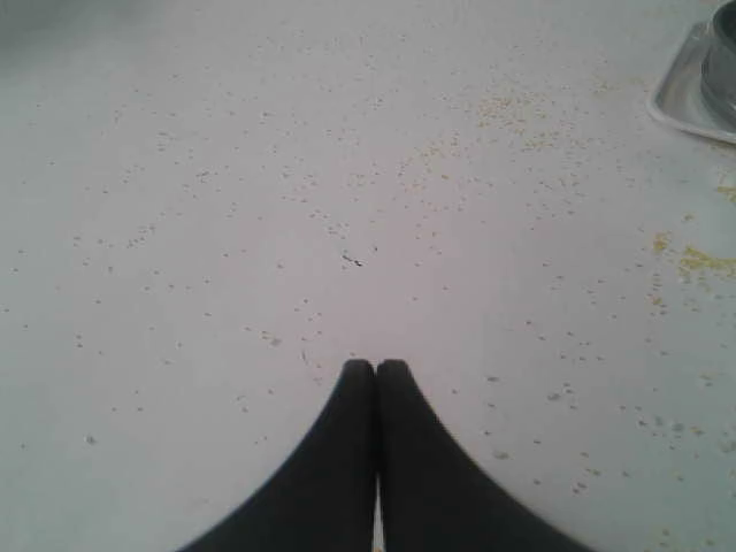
please estimate depth for the white tray at (679, 97)
Use m.
0.435
Camera distance of the spot at pixel (434, 144)? Use m.
0.412
How far do you reckon the spot at pixel (730, 290) is from the white tray at (679, 97)? Use m.
0.195
